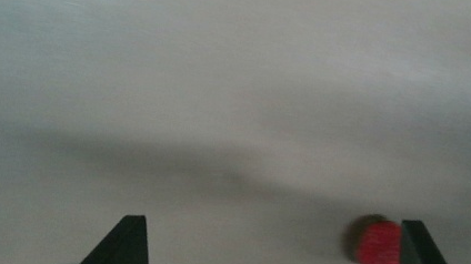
The left/right displacement of the loose strawberry relative to the tool tip is 2.1 inches right.
Viewed through the wrist-mounted camera, the loose strawberry is displaced vertically from the gripper's boresight by 1.4 inches down.
